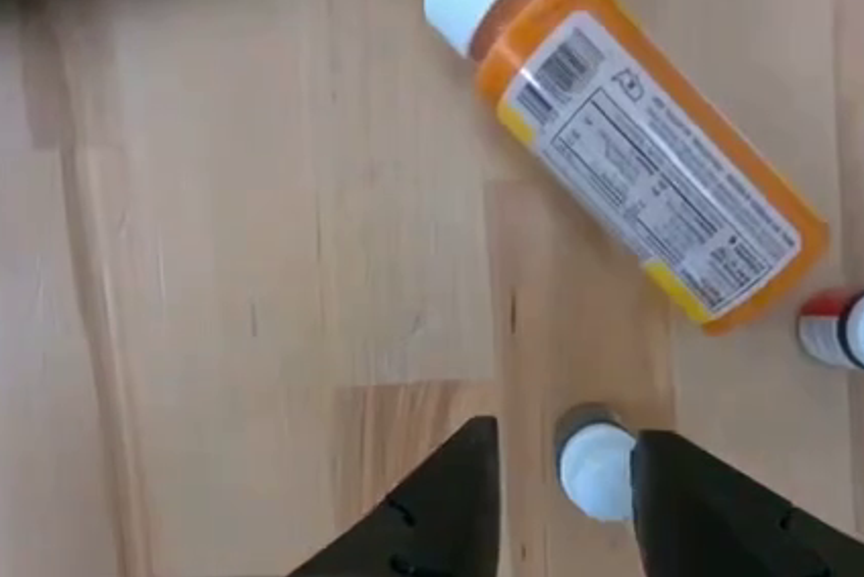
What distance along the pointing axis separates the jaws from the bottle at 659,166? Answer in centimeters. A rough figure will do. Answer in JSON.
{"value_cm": 4}
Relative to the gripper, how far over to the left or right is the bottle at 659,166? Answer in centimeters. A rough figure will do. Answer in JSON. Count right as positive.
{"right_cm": 2}
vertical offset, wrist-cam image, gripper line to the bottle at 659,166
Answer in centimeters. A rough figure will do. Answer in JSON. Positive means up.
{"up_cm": 4}
